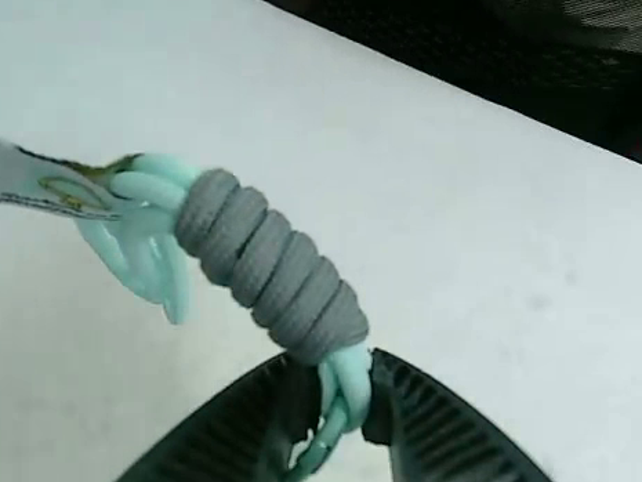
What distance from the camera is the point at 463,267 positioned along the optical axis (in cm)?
40.0

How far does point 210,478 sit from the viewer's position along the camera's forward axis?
9.3cm

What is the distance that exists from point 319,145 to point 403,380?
338 mm

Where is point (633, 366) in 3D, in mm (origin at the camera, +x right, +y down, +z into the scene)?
(193, 78, 369)

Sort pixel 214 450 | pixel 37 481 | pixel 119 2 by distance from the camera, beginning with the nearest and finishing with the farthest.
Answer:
pixel 214 450 < pixel 37 481 < pixel 119 2

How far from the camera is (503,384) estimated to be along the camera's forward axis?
0.358 metres

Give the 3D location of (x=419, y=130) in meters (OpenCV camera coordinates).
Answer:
(0.073, -0.082, 0.460)

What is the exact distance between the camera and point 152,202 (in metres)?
0.123

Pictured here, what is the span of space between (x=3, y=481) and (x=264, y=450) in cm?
27.6

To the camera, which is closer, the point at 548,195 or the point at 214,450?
the point at 214,450

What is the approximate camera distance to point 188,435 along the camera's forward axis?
4.09 inches

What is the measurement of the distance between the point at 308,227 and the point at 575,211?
19.0cm

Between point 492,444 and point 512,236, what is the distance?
335 millimetres

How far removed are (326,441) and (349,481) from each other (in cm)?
22.6

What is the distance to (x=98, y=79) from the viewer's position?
0.463 meters

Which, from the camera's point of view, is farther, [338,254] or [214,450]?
[338,254]

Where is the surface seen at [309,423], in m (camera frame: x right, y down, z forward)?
(-0.002, 0.035, 0.120)

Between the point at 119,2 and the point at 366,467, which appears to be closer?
the point at 366,467

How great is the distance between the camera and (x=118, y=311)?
370 millimetres

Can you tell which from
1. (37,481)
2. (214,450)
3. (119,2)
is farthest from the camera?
(119,2)

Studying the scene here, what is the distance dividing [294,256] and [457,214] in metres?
0.324

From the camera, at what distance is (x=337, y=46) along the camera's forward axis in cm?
49.9

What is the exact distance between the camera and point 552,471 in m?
0.332
